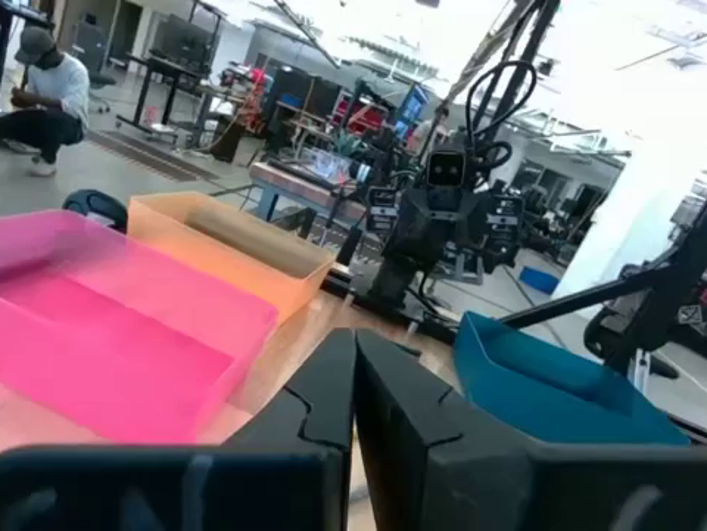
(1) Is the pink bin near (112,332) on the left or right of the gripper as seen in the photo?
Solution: Left
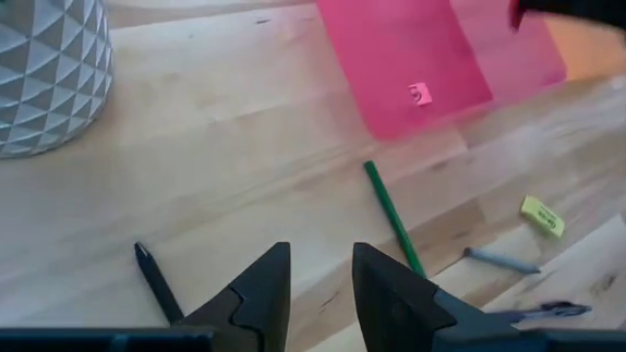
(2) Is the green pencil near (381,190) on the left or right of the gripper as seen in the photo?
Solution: Right
